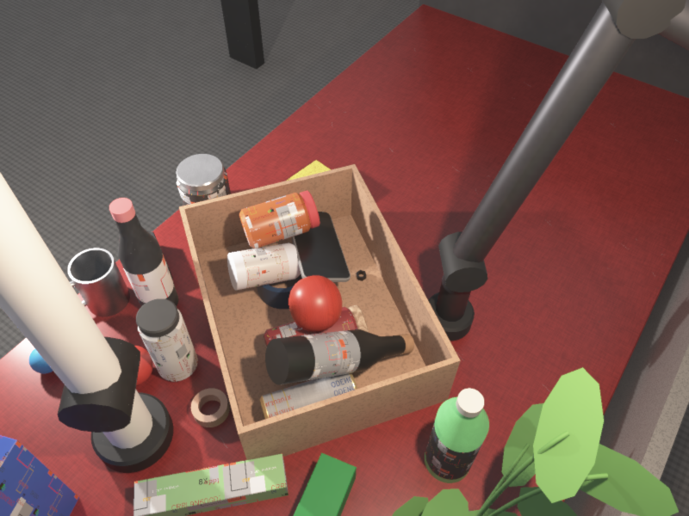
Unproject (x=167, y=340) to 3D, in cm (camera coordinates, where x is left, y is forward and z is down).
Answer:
(23.9, 82.0, 11.2)

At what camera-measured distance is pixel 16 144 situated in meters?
2.50

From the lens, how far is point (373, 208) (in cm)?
97.2

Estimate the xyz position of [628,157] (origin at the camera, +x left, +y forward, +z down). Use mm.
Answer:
(-573, 1226, -203)

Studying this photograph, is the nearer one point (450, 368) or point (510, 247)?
point (450, 368)

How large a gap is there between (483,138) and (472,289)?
511 millimetres

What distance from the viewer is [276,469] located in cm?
79.6

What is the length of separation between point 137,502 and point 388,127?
33.62 inches

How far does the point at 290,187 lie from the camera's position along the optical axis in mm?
1013

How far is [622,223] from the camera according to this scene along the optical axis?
1116mm

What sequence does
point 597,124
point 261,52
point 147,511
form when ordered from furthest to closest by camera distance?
point 261,52 > point 597,124 > point 147,511

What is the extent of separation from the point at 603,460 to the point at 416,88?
1043 mm

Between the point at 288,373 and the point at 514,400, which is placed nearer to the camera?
the point at 288,373

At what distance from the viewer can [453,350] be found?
81.2 centimetres

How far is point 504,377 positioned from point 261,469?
385 mm

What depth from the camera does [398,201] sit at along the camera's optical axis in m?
1.15

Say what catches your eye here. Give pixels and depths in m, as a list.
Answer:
- bottle (141, 256): 0.869 m

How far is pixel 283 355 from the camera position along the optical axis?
77.4cm
